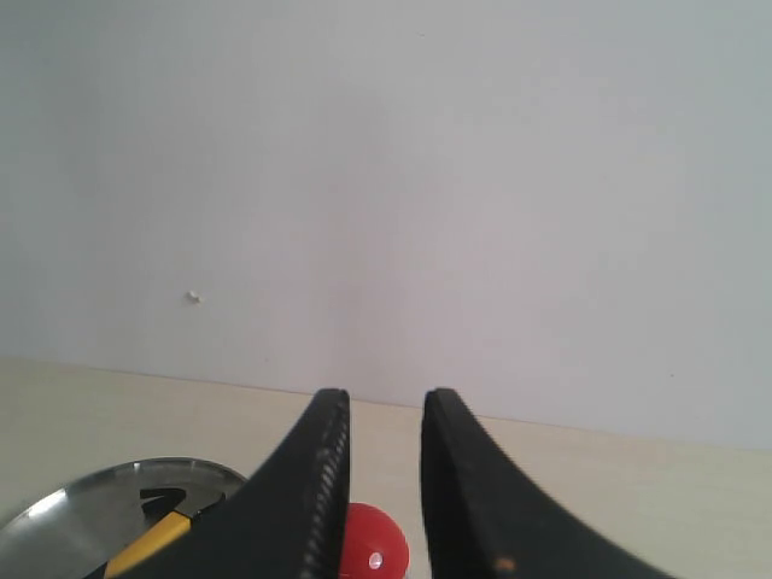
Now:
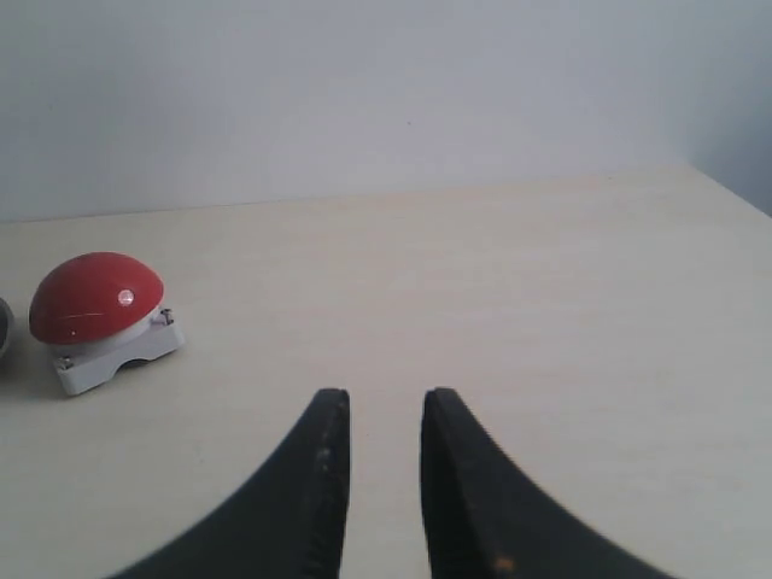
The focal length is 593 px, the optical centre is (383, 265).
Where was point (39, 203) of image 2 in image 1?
[301, 378]
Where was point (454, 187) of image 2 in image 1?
[713, 447]
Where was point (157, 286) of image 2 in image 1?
[403, 554]
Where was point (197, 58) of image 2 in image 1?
[461, 287]
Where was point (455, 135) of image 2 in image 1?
[724, 397]
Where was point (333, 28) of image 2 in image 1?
[601, 279]
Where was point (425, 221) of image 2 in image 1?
[678, 497]
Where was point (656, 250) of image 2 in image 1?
out of view
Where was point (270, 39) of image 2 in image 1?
[535, 281]
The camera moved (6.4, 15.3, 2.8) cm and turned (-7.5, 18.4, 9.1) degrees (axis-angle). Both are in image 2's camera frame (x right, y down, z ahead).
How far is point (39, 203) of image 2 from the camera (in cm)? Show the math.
In image 1: (301, 378)
Lens distortion: small
Without the rotation = (301, 378) rotated by (7.5, -18.4, -9.1) degrees = (110, 334)
Parallax in y = 334 - 203 = 131 px
Pixels from centre = 334 - 265 = 69 px
Depth = (focal length * move down - pixels from centre * move ahead) / parallax = (593 * 15.3 - 69 * 2.8) / 131 = (9072.9 - 193.2) / 131 = 8879.7 / 131 = 67.8 cm
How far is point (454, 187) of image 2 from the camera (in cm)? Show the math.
In image 1: (713, 447)
Lens distortion: small
Without the rotation = (713, 447) rotated by (7.5, -18.4, -9.1) degrees = (505, 316)
Parallax in y = 316 - 187 = 129 px
Pixels from centre = 316 - 265 = 51 px
Depth = (focal length * move down - pixels from centre * move ahead) / parallax = (593 * 15.3 - 51 * 2.8) / 129 = (9072.9 - 142.8) / 129 = 8930.1 / 129 = 69.2 cm
